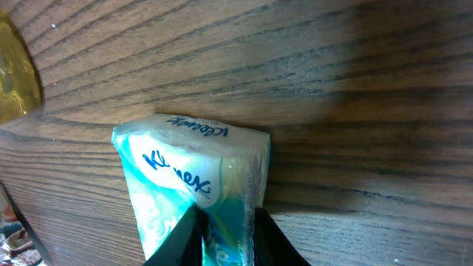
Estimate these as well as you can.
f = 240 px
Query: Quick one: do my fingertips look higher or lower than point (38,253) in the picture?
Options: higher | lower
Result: higher
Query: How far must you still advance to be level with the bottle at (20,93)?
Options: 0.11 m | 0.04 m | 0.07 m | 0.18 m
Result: 0.04 m
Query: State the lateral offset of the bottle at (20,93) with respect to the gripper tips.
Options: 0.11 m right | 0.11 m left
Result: 0.11 m left
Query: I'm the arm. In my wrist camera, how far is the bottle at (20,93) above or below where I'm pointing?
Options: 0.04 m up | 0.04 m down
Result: 0.04 m up
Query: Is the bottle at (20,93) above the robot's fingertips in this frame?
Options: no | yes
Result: yes
